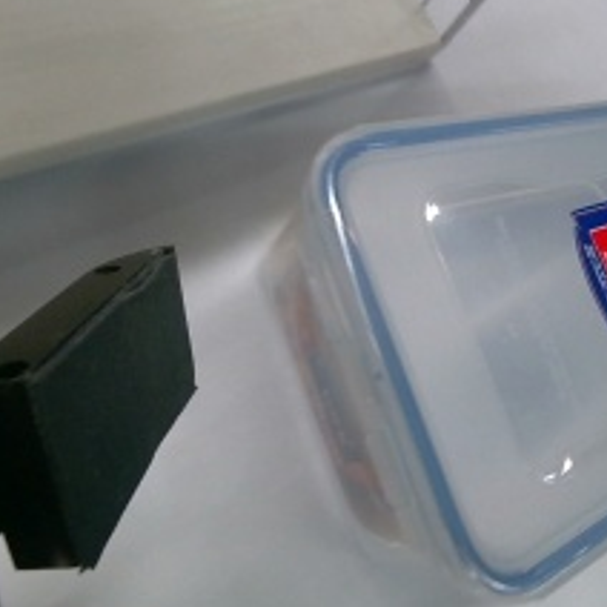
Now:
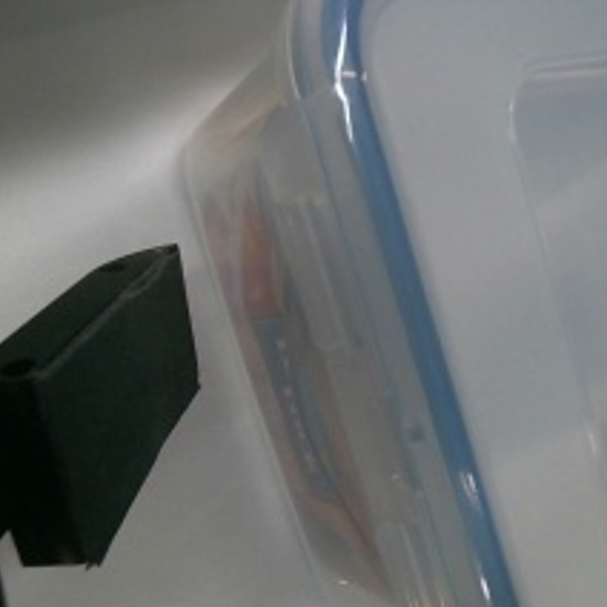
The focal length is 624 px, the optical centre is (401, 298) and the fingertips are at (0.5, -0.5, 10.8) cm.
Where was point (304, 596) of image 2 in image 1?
[344, 542]
